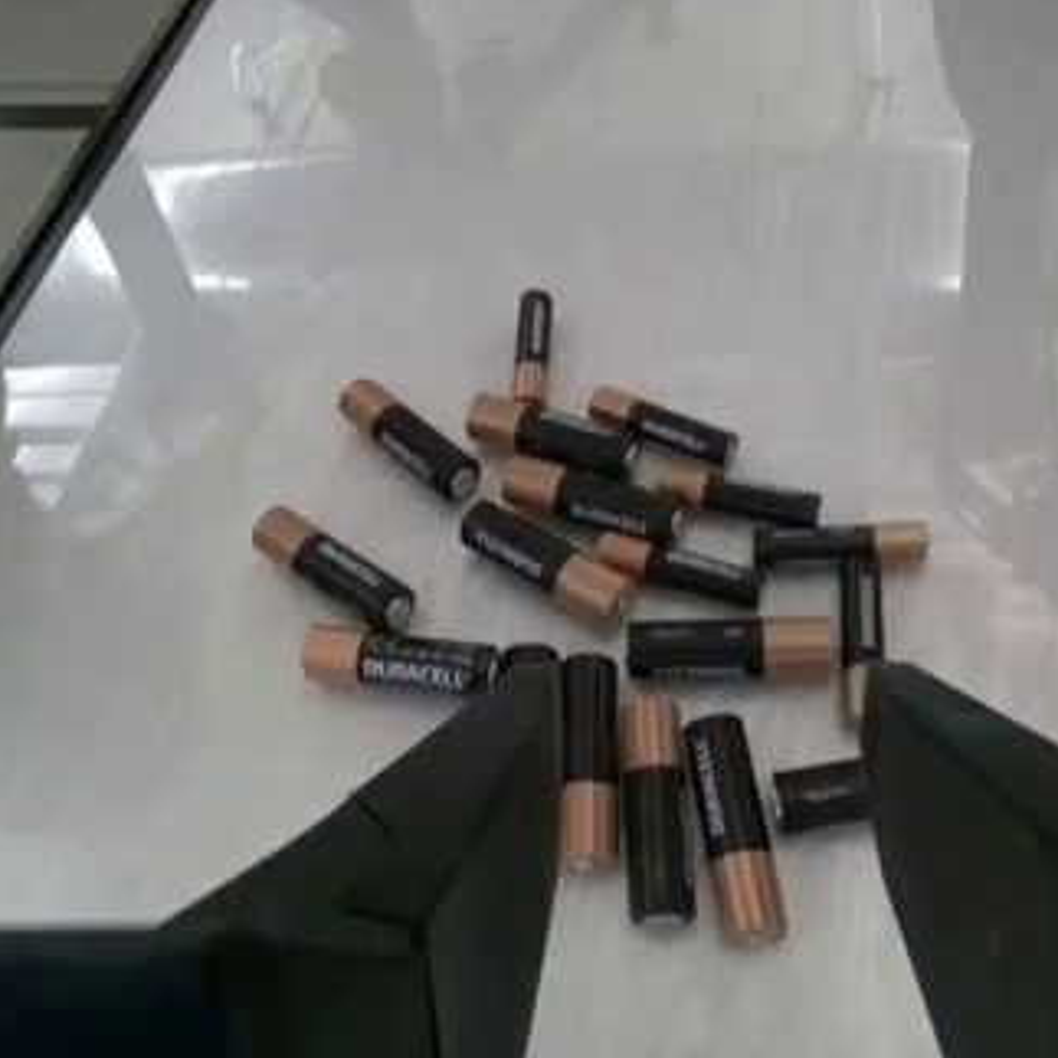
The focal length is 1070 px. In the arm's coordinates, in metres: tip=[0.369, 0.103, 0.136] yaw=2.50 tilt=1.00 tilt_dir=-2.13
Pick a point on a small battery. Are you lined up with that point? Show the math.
Small battery: at (679, 434)
Where the gripper would land if lowered vertically: (752, 1020)
Offset right in the picture ≈ -0.008 m
Offset up in the picture ≈ 0.145 m
Picture right, in the arm's axes = (cos(yaw), sin(yaw)) = (cos(2.50), sin(2.50)) = (-0.801, 0.598)
Picture up, in the arm's axes = (-sin(yaw), cos(yaw)) = (-0.598, -0.801)
Move = offset right * picture right + offset up * picture up = -0.008 * (-0.801, 0.598) + 0.145 * (-0.598, -0.801) = (-0.080, -0.121) m
Goal = tip + move = (0.369, 0.103) + (-0.080, -0.121) = (0.289, -0.018) m
Length of the move = sqrt((-0.080)^2 + (-0.121)^2) = 0.145 m
Lined up (within 0.02 m)? 0.145 >= 0.02, so no
